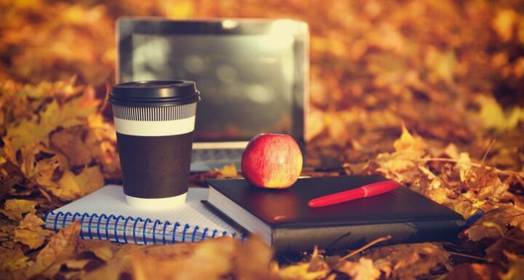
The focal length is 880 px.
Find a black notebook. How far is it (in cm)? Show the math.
Pixel: (332, 220)
Edge pixels: (205, 202), (463, 222)
Apparent size = √((463 - 205)² + (222 - 202)²) = 259 px
True size ≈ 23.8 cm
Distance from the camera = focal length · true size / apparent size = 880 · 23.8 / 259 = 80.9 cm
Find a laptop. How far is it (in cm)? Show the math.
Pixel: (224, 76)
Edge pixels: (116, 37), (306, 105)
Apparent size = √((306 - 116)² + (105 - 37)²) = 202 px
True size ≈ 28.0 cm
Distance from the camera = focal length · true size / apparent size = 880 · 28.0 / 202 = 122.0 cm
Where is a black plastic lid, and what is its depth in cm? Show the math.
Pixel: (154, 93)
Edge pixels: (109, 94), (199, 92)
Apparent size = √((199 - 109)² + (94 - 92)²) = 90 px
True size ≈ 8.7 cm
Distance from the camera = focal length · true size / apparent size = 880 · 8.7 / 90 = 85.1 cm
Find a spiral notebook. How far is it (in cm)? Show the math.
Pixel: (140, 221)
Edge pixels: (46, 214), (244, 236)
Apparent size = √((244 - 46)² + (236 - 214)²) = 199 px
True size ≈ 18.7 cm
Distance from the camera = focal length · true size / apparent size = 880 · 18.7 / 199 = 82.7 cm
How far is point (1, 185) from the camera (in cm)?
90.7
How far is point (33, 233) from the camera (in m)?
0.822
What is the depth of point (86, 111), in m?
1.156
